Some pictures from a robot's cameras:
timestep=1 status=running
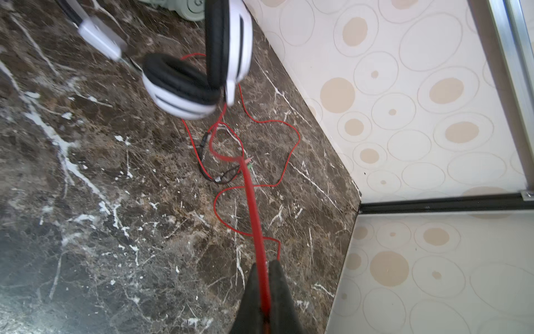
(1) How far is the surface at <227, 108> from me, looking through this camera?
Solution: Estimated at 42.9 cm.
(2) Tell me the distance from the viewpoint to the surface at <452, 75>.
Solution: Somewhere near 41.5 cm.
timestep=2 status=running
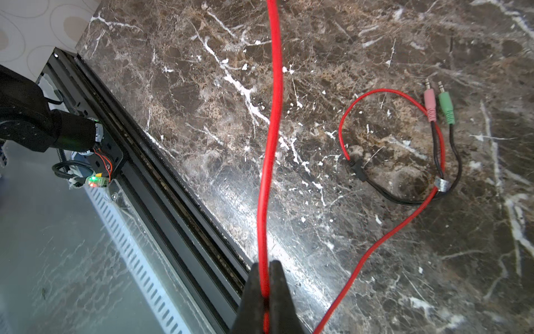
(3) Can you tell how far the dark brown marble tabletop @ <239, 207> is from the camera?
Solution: Roughly 26.2 cm from the viewpoint.
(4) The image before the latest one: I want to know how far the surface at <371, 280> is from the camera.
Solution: Looks like 56.6 cm.
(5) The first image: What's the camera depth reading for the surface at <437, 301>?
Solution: Approximately 44.1 cm.
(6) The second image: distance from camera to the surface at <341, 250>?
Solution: Around 21.6 cm.
